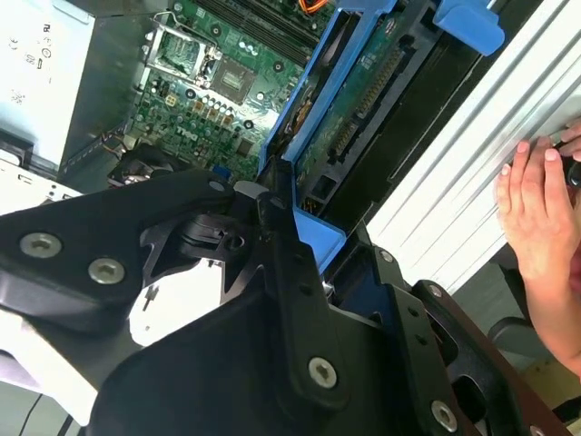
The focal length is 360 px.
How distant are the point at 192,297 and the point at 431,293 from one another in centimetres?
54.1

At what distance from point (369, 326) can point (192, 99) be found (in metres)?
0.387

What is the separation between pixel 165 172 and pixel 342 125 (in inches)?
11.72

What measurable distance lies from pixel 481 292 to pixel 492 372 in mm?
1803

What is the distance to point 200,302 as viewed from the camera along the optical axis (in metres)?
0.608

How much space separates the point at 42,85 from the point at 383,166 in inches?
11.21

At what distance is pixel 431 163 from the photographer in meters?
0.475

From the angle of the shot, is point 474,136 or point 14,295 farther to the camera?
point 474,136

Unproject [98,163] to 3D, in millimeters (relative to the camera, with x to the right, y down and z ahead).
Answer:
(-201, -56, 379)

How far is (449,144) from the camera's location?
1.511 ft

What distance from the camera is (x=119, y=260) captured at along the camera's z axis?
0.228ft

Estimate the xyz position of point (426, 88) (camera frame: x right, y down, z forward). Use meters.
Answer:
(0.041, -0.038, 0.107)

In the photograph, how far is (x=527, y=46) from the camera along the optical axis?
0.401 m

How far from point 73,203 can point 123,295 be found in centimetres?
2.6

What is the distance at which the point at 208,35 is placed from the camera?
383mm

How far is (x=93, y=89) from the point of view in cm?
30.3

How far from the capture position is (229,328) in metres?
0.072

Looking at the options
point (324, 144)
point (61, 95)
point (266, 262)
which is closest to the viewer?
point (266, 262)

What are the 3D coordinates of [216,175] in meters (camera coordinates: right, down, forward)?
(-0.023, -0.013, 0.113)

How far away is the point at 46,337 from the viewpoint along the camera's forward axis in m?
0.061

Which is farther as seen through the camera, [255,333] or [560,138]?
[560,138]

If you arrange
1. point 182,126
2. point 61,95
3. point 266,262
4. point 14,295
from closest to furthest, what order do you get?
point 14,295 < point 266,262 < point 61,95 < point 182,126

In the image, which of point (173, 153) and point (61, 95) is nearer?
point (61, 95)
